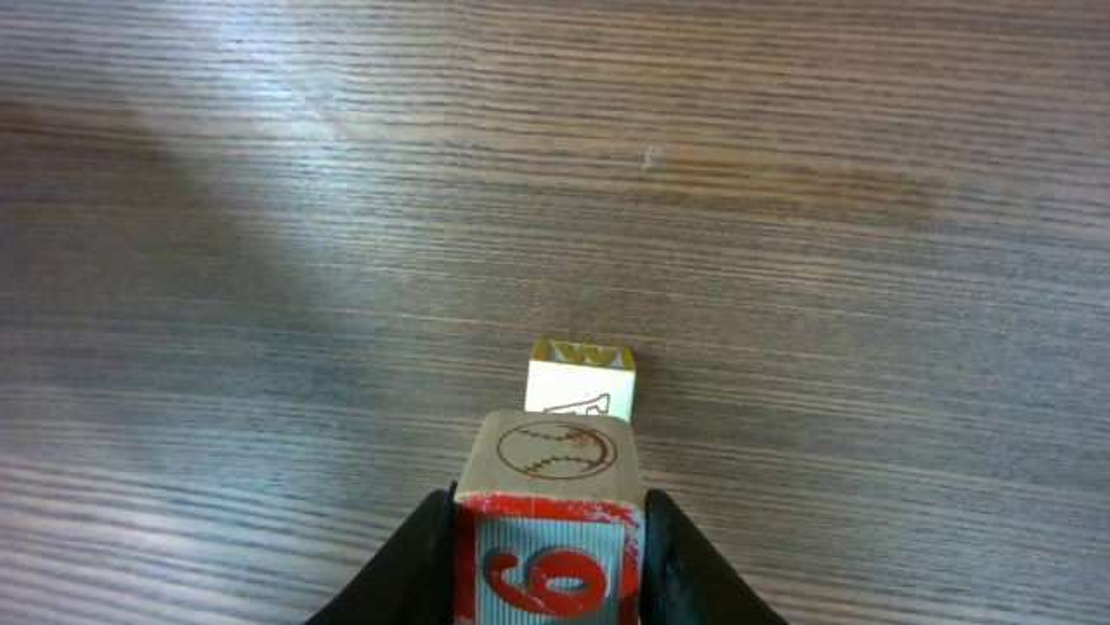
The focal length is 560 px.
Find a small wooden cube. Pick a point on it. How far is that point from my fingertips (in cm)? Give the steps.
Where the fingertips would meet: at (548, 517), depth ≈ 9.5 cm
Small wooden cube: at (548, 493), depth ≈ 8.4 cm
Forward = object depth − fingertip depth = 8.4 − 9.5 = -1.1 cm
Right of the fingertips ≈ 0.0 cm
Down from the fingertips ≈ -0.8 cm
Total distance = √(forward² + right² + down²) = √((-1.1)² + 0.0² + (-0.8)²) = 1.4 cm
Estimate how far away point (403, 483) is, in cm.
20.0
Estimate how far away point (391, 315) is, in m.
0.190
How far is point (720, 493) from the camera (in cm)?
19.1
